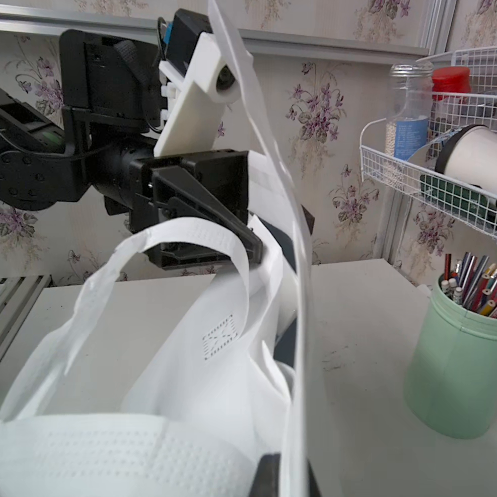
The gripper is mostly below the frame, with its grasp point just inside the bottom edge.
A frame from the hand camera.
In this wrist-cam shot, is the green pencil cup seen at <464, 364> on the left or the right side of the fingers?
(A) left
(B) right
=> (B)
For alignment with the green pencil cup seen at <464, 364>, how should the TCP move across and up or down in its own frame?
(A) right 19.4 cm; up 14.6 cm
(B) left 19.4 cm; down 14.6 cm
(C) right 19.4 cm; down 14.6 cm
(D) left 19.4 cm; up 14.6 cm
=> (C)
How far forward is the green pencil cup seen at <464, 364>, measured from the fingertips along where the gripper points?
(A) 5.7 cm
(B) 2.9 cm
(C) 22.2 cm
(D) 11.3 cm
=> (C)
